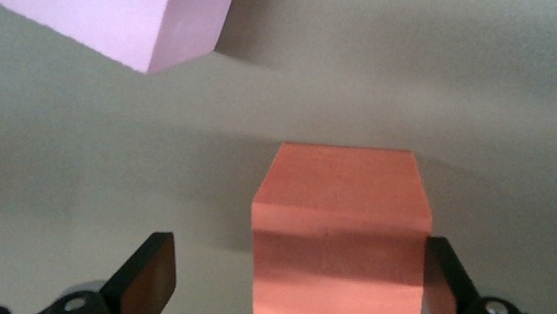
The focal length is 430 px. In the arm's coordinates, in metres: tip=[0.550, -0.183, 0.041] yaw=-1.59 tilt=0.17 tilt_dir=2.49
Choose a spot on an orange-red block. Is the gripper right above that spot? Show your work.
Orange-red block: pixel (339, 247)
Going straight down, the gripper lands at: (300, 258)
Error right in the image ≈ 0.016 m
Error up in the image ≈ 0.013 m
Image right, in the arm's axes = (cos(yaw), sin(yaw)) = (cos(-1.59), sin(-1.59)) = (-0.019, -1.000)
Image up, in the arm's axes = (-sin(yaw), cos(yaw)) = (1.000, -0.019)
Move = error right * image right + error up * image up = 0.016 * (-0.019, -1.000) + 0.013 * (1.000, -0.019) = (0.013, -0.016) m
Goal = tip + move = (0.550, -0.183) + (0.013, -0.016) = (0.563, -0.199) m
Distance to move = sqrt(0.013^2 + (-0.016)^2) = 0.021 m
Lined up (within 0.02 m)? 0.021 >= 0.02, so no
